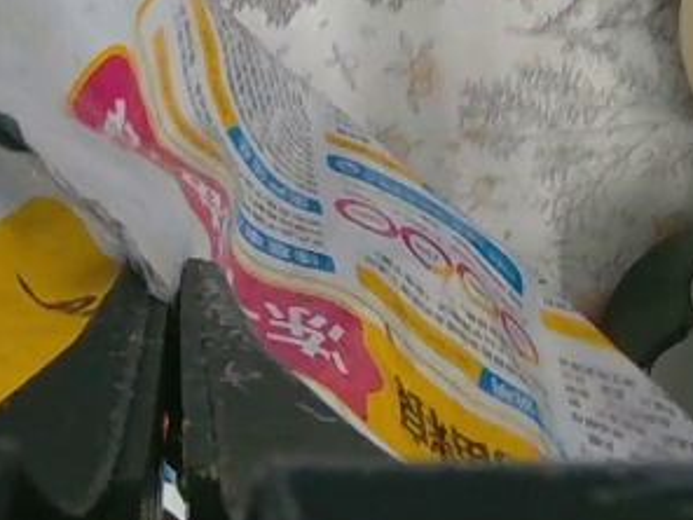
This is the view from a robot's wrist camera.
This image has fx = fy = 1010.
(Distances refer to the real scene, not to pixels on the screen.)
The Euclidean distance from the spot at (120, 415) to the spot at (684, 474) measures 60 mm.
The camera is separated from the spot at (652, 15) by 458 mm.
The distance of the spot at (509, 418) from the spot at (600, 127) is about 246 mm.
In camera coordinates, the spot at (684, 474) has a depth of 37 mm.
Relative to the camera, the spot at (509, 418) sits at a depth of 245 mm.
The distance from the camera to the spot at (120, 415) is 88 mm.
The image puts the spot at (600, 127) at a depth of 459 mm.
Relative to the camera, the spot at (319, 441) sits at a depth of 85 mm.
